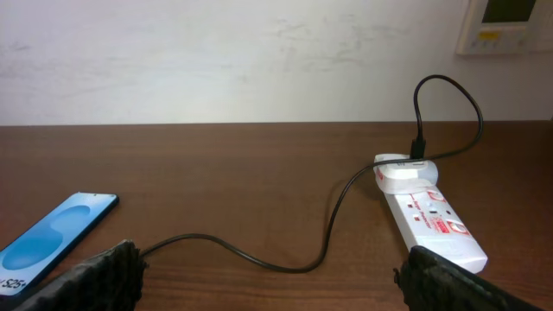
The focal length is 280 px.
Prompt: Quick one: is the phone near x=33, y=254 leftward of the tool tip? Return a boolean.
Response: true

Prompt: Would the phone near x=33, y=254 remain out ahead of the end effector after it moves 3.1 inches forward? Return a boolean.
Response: true

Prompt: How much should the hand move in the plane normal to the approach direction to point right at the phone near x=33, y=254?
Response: 10.5 inches left / 6.1 inches down

